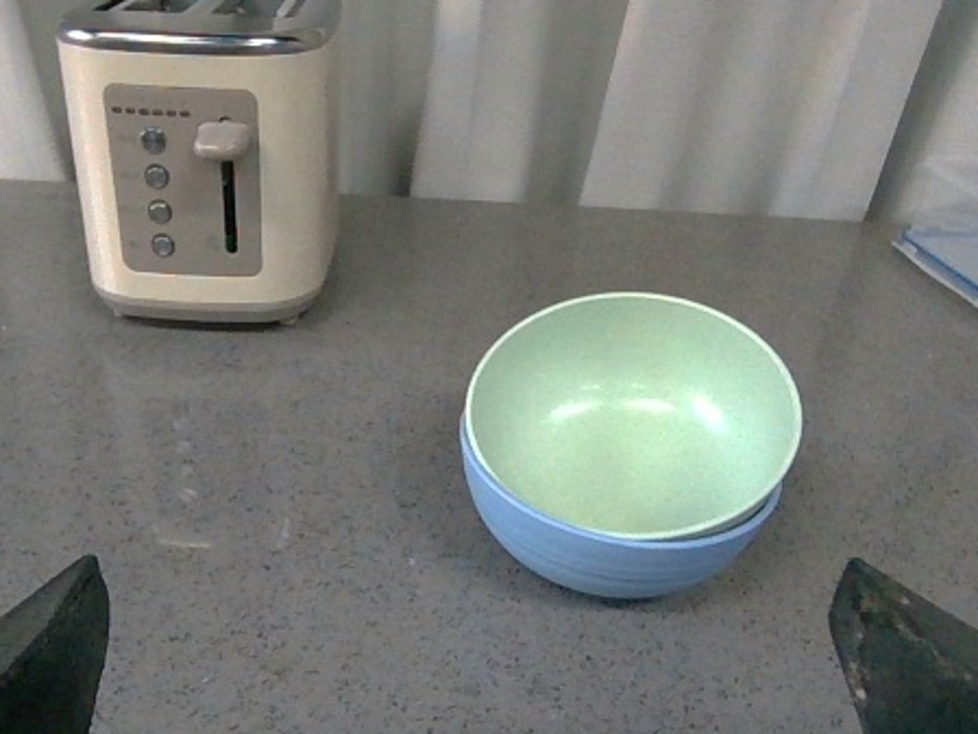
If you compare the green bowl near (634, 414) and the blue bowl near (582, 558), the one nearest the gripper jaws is the blue bowl.
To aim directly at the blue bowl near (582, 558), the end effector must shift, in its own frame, down.
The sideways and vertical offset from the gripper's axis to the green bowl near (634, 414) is 113 mm right and 142 mm down.
